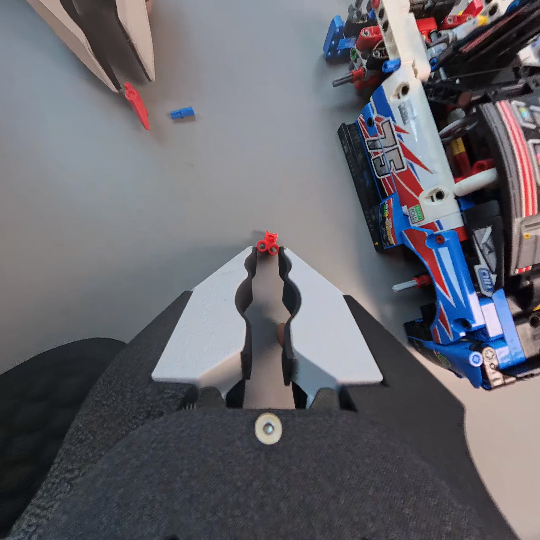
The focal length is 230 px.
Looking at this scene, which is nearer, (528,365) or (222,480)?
(222,480)

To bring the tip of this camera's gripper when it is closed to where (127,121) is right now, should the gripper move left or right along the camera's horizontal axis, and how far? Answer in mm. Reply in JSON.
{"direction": "left", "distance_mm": 99}

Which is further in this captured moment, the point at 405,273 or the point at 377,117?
the point at 405,273

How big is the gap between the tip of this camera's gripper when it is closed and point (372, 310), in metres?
0.09

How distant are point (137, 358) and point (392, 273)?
16.7cm

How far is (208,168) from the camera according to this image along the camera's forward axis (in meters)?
0.16

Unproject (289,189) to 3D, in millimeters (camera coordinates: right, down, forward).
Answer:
(15, -59, 166)

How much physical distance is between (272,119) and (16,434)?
0.24 m

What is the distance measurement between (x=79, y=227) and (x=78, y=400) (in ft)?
0.34

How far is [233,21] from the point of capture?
0.561 feet

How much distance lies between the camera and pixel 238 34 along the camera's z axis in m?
0.17

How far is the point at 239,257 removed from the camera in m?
0.12

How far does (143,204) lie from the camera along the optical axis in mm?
154

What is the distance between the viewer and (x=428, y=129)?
0.13 metres

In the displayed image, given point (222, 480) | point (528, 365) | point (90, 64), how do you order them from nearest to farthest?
1. point (222, 480)
2. point (528, 365)
3. point (90, 64)

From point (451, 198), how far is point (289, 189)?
0.10 meters

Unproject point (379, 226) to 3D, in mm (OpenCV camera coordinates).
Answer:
(79, -31, 163)

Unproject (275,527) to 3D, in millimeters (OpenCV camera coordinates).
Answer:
(1, 43, 38)

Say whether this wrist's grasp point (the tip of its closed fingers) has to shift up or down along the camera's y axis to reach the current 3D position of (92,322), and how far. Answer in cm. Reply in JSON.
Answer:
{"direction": "down", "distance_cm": 4.8}

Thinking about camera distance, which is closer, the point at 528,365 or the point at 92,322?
the point at 528,365

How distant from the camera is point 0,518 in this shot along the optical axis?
11.3cm

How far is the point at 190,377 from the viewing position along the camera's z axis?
0.208 feet

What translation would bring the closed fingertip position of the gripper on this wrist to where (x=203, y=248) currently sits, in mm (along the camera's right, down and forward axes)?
(-46, -1, 3)

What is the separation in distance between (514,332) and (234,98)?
0.23 meters

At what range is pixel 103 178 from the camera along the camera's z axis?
0.501 feet

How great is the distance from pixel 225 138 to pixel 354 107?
10.4cm

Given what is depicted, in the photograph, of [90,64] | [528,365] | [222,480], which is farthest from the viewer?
[90,64]
